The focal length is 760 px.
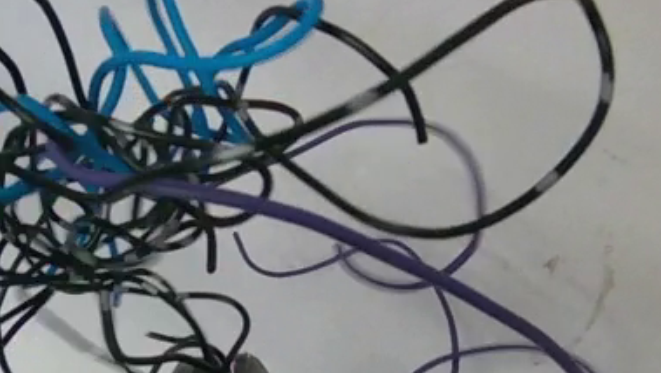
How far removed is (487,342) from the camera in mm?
233

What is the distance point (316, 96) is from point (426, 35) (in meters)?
0.043

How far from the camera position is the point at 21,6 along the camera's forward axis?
0.364 m

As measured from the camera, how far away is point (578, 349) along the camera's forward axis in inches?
8.79

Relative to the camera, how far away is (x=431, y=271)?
0.809ft

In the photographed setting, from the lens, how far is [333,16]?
29.3 cm

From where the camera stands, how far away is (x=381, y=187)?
0.862ft

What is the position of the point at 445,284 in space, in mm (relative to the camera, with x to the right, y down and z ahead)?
(36, 32, 244)

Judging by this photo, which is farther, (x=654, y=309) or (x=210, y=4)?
(x=210, y=4)

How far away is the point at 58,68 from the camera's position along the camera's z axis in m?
0.340

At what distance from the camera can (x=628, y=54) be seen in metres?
0.248

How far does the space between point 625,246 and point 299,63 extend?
0.132 m

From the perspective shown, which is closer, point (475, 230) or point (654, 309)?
point (654, 309)

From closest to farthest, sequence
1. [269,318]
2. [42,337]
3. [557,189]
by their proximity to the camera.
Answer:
[557,189] → [269,318] → [42,337]

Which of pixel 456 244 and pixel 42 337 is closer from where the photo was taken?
pixel 456 244

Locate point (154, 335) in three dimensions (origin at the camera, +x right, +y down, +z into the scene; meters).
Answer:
(-0.067, 0.056, 0.276)

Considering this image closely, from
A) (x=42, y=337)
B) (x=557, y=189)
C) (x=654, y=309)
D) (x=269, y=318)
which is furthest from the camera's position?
(x=42, y=337)

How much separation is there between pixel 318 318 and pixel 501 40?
10.9 cm

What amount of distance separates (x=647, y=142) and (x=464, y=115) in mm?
55

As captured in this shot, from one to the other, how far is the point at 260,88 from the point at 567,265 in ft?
0.429

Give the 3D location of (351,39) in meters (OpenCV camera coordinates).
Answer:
(0.006, -0.052, 0.285)

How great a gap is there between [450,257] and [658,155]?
0.213ft

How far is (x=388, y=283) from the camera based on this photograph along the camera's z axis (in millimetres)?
250
